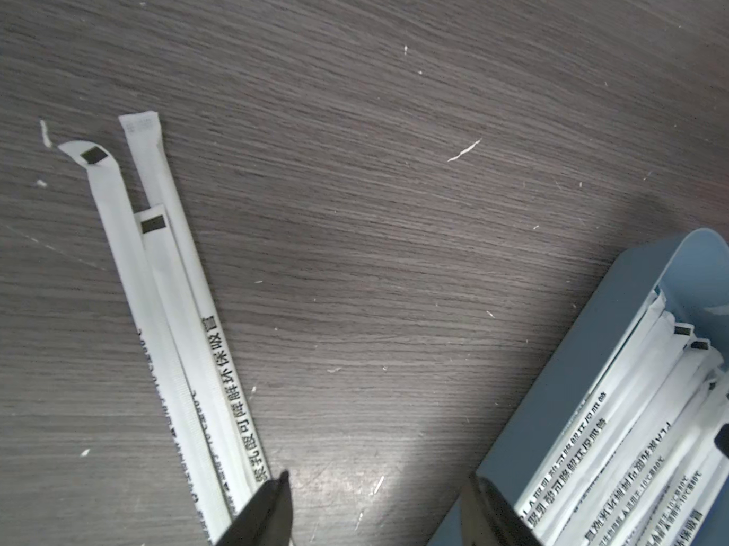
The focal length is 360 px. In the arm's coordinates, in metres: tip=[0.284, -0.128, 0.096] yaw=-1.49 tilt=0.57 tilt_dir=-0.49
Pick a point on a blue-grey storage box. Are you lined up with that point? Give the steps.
Blue-grey storage box: pixel (691, 266)
Where the gripper would land: (313, 414)
Gap right in the image ≈ 0.228 m
Gap up in the image ≈ 0.071 m
Image right, in the arm's axes = (cos(yaw), sin(yaw)) = (cos(-1.49), sin(-1.49)) = (0.081, -0.997)
Image up, in the arm's axes = (-sin(yaw), cos(yaw)) = (0.997, 0.081)
Move = gap right × image right + gap up × image up = 0.228 × (0.081, -0.997) + 0.071 × (0.997, 0.081) = (0.089, -0.222) m
Target = tip + move = (0.284, -0.128) + (0.089, -0.222) = (0.373, -0.350) m
Length of the move = √(0.089² + (-0.222)²) = 0.239 m
Lined up (within 0.02 m)? 0.239 ≥ 0.02, so no
